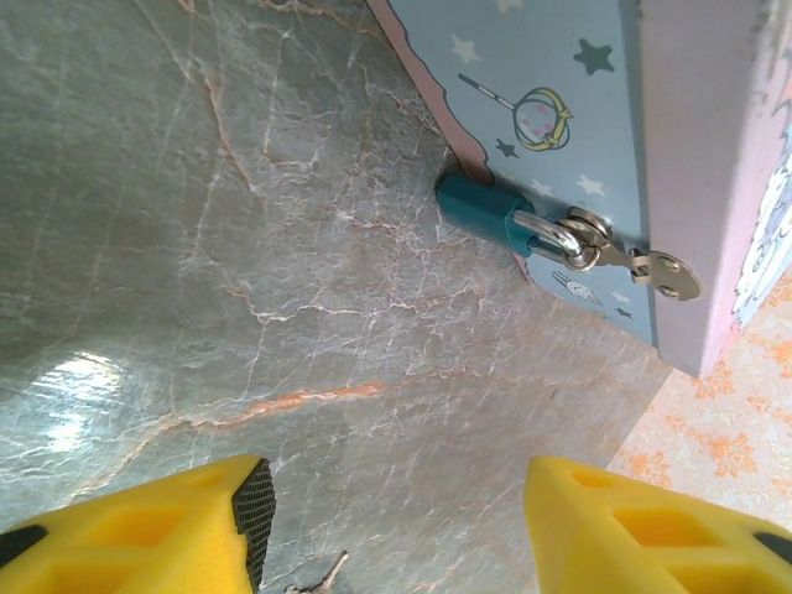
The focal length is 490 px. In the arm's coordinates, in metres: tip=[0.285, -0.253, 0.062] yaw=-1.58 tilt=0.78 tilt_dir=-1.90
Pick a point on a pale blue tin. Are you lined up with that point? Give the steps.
Pale blue tin: pixel (557, 74)
Where the gripper would land if it went straight down: (258, 345)
Gap right in the picture: about 0.043 m
Gap up in the picture: about 0.063 m
Picture right, in the arm's axes = (cos(yaw), sin(yaw)) = (cos(-1.58), sin(-1.58)) = (-0.009, -1.000)
Picture up, in the arm's axes = (-sin(yaw), cos(yaw)) = (1.000, -0.009)
Move = gap right * picture right + gap up * picture up = 0.043 * (-0.009, -1.000) + 0.063 * (1.000, -0.009) = (0.063, -0.044) m
Goal = tip + move = (0.285, -0.253) + (0.063, -0.044) = (0.348, -0.297) m
Distance to move = sqrt(0.063^2 + (-0.044)^2) = 0.077 m
Lined up (within 0.02 m)? 0.077 >= 0.02, so no
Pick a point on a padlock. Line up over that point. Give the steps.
Padlock: pixel (488, 208)
Where the gripper would land if it went straight down: (258, 345)
Gap right in the picture: about 0.062 m
Gap up in the picture: about 0.023 m
Picture right, in the arm's axes = (cos(yaw), sin(yaw)) = (cos(-1.58), sin(-1.58)) = (-0.009, -1.000)
Picture up, in the arm's axes = (-sin(yaw), cos(yaw)) = (1.000, -0.009)
Move = gap right * picture right + gap up * picture up = 0.062 * (-0.009, -1.000) + 0.023 * (1.000, -0.009) = (0.022, -0.062) m
Goal = tip + move = (0.285, -0.253) + (0.022, -0.062) = (0.307, -0.315) m
Distance to move = sqrt(0.022^2 + (-0.062)^2) = 0.066 m
Lined up before moving (within 0.02 m)? 0.066 >= 0.02, so no
